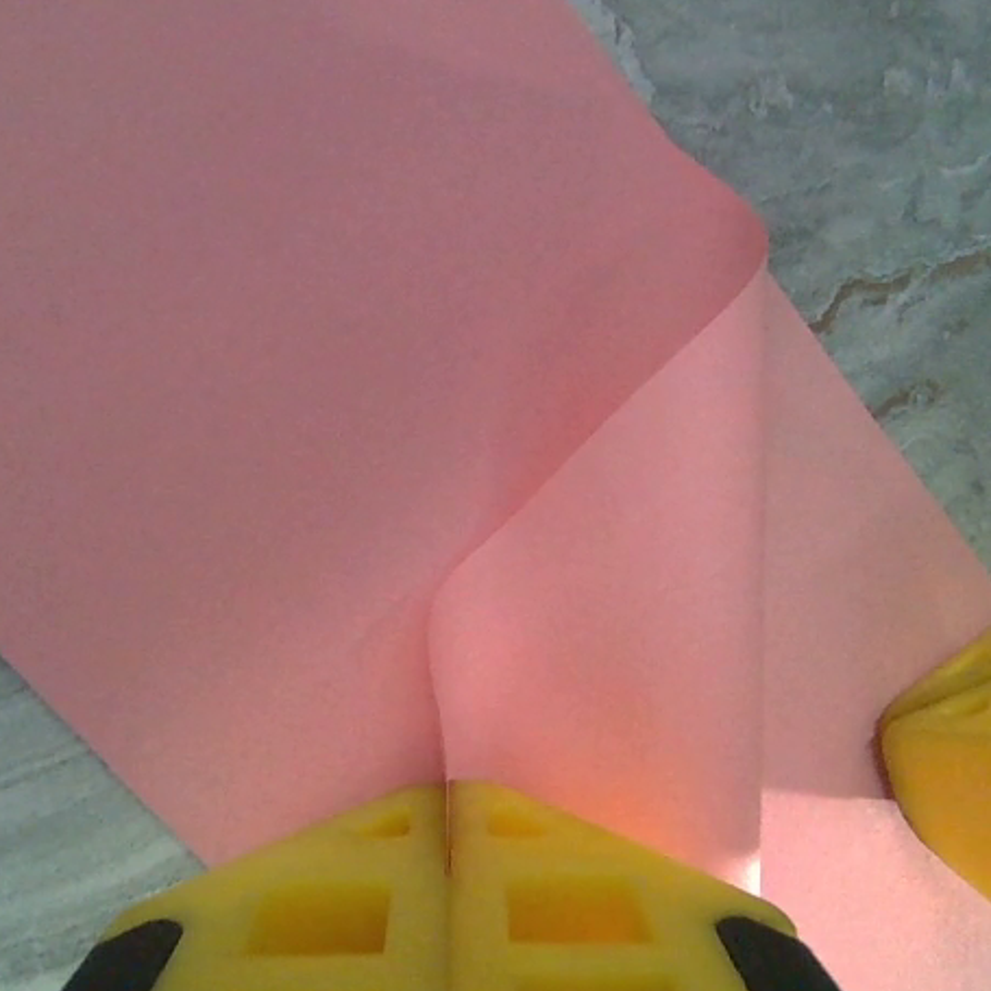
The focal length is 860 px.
From where the picture was taken, the pink paper sheet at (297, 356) is about 93 mm away.
The planar move that aligns the end effector with the pink paper sheet is 16 mm to the left and 47 mm up.
